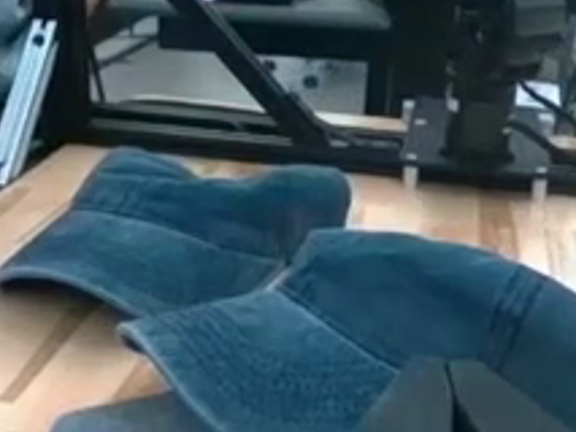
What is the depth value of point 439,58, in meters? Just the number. 1.147
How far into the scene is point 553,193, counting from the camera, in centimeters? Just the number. 73.6
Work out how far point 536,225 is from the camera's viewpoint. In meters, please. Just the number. 0.667
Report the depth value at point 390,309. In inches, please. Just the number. 14.7
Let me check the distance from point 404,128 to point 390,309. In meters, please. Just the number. 0.485
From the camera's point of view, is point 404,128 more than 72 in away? no
